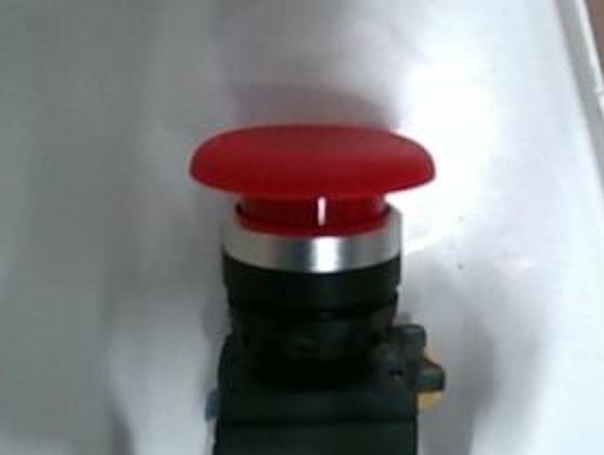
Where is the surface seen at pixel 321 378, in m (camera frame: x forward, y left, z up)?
(0.155, -0.004, -0.028)

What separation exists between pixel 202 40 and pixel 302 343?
2.46 inches

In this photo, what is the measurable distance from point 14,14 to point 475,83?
9.1 centimetres

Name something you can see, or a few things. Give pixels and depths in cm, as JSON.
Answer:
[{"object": "red button", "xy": [312, 356], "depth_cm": 15.3}]

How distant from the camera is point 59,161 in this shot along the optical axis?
17.0cm

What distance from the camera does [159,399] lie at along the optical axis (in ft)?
0.592

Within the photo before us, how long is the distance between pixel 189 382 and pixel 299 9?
0.080 metres

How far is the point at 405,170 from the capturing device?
0.471 feet

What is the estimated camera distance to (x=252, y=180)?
0.144 m

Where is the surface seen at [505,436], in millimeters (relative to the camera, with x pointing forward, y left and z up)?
(185, -46, -47)

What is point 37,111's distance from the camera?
168mm

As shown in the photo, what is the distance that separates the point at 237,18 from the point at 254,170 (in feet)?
0.124

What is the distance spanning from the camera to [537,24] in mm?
167

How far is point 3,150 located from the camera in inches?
6.68

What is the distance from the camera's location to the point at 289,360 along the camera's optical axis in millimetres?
155
